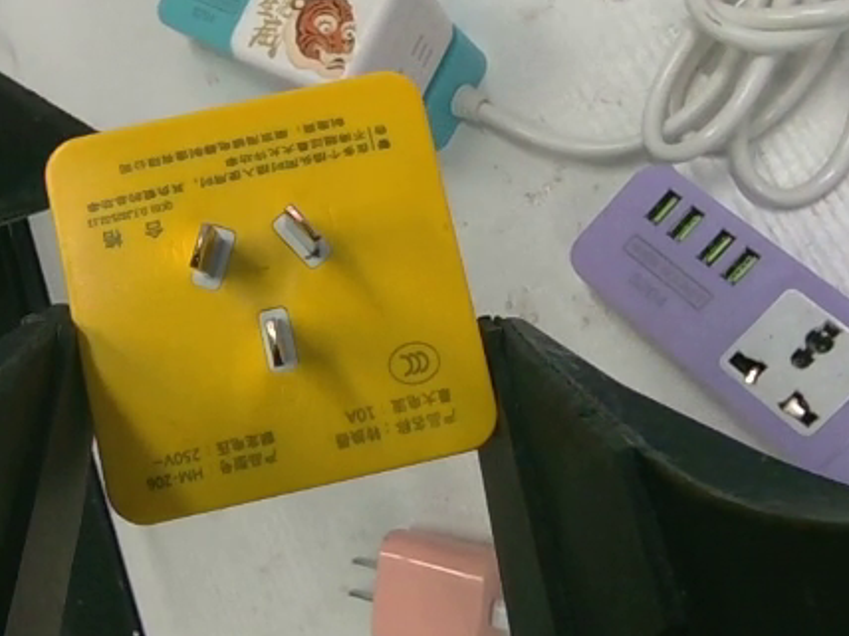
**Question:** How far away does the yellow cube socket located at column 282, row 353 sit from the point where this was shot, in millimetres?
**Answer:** 124 millimetres

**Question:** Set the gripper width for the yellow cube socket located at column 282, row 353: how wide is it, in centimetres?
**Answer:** 5.8 centimetres

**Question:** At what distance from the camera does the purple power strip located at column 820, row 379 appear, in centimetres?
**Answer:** 26.2 centimetres

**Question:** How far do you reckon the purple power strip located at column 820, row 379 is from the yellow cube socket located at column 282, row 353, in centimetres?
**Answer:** 21.4 centimetres

